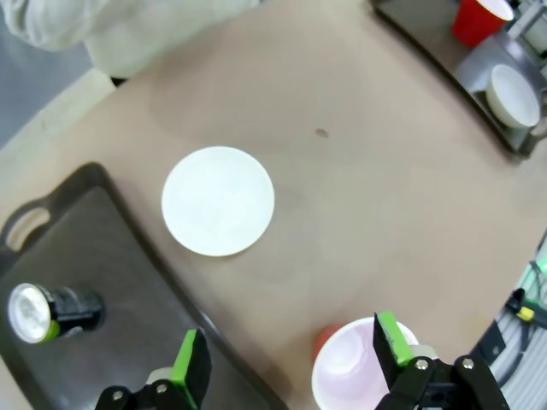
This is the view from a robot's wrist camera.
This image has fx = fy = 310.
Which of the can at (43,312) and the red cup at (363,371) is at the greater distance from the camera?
The more distant is the red cup.
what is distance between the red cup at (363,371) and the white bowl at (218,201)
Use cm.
Roughly 24.0 cm in a straight line.
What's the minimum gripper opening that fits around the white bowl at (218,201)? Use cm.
11.2 cm
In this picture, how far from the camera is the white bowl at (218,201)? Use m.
About 0.303 m from the camera.
